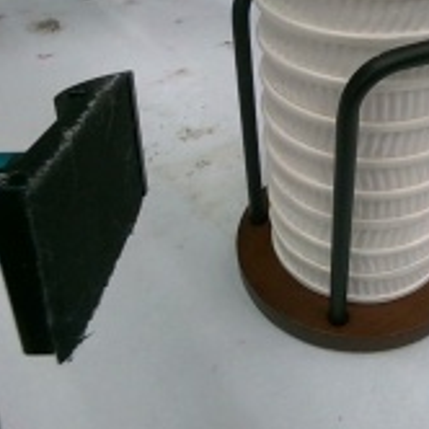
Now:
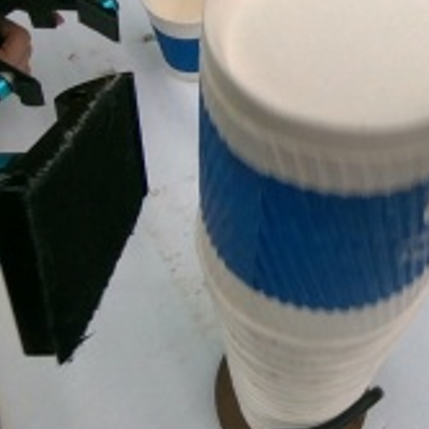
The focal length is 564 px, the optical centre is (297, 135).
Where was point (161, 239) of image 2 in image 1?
hidden
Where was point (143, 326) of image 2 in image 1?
hidden
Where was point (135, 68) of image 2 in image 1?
[78, 15]
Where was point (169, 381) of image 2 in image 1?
[164, 270]
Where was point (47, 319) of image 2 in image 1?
on the gripper
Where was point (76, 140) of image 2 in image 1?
on the gripper
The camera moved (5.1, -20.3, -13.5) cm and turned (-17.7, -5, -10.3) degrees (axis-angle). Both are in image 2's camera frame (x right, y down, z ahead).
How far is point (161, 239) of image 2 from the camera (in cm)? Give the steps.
Match in image 1: hidden, so can't triangulate
Depth ≈ 46.1 cm
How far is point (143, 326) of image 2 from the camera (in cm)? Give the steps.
Match in image 1: hidden, so can't triangulate
Depth ≈ 41.9 cm
